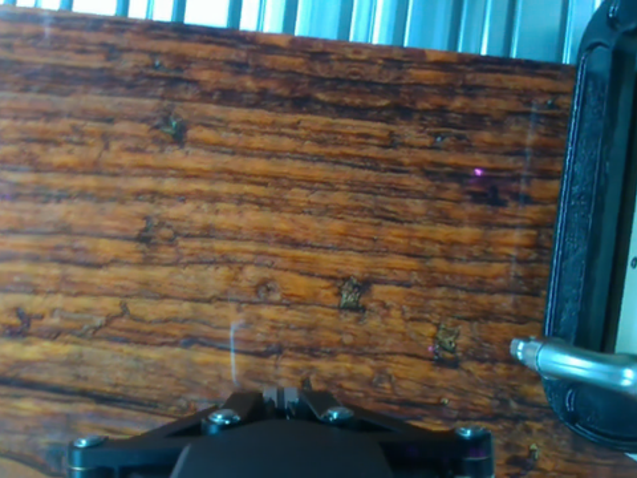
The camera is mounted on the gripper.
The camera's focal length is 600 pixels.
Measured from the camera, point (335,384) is 434 mm away.
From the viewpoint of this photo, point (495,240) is 442 mm away.
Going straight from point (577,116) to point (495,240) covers 103 mm.
